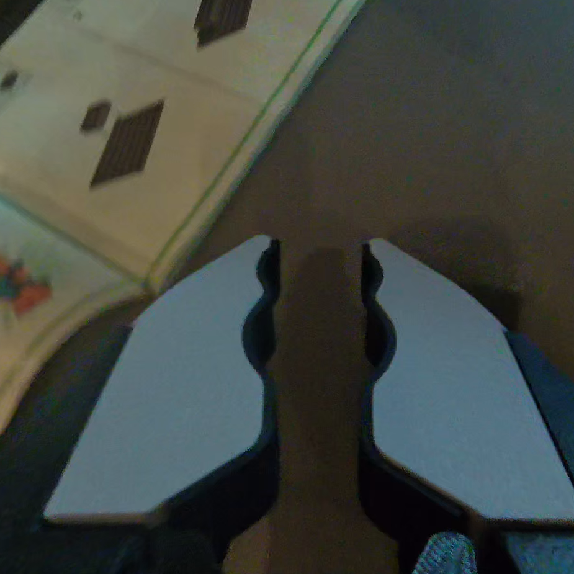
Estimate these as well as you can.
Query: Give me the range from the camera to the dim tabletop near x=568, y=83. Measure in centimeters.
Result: Its depth is about 20.6 centimeters.
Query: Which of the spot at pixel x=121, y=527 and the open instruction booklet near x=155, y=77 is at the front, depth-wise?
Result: It's the spot at pixel x=121, y=527.
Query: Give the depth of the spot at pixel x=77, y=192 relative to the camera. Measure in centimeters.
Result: 25.0 centimeters, roughly.
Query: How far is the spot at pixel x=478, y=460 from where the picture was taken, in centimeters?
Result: The spot at pixel x=478, y=460 sits about 6.8 centimeters away.
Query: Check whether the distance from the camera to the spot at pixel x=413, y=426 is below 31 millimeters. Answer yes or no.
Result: No.
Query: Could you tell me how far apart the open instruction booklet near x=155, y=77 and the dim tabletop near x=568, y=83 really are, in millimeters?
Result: That's roughly 198 millimeters.
